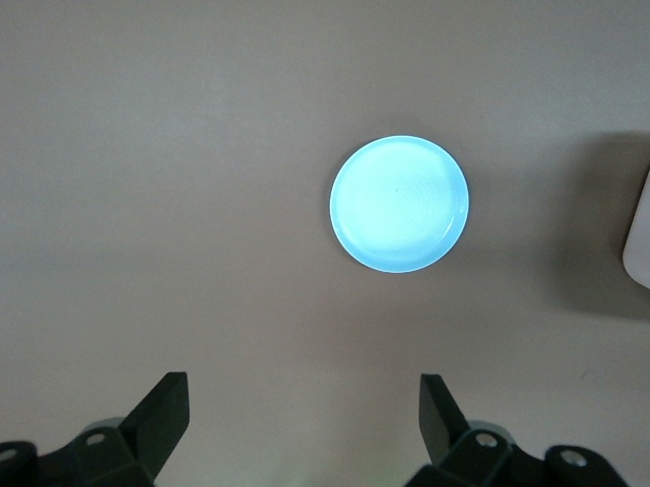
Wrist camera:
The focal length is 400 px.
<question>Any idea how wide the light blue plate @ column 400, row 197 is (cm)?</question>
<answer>Around 18.5 centimetres, I'd say.</answer>
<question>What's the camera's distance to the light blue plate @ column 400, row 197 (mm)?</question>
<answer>Close to 539 millimetres.</answer>
